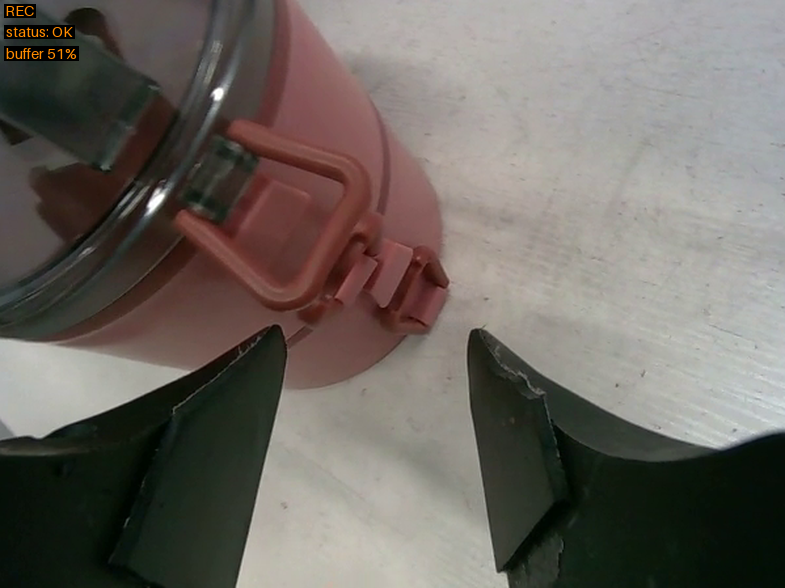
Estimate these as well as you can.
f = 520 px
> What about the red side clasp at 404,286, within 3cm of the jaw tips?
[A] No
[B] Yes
A
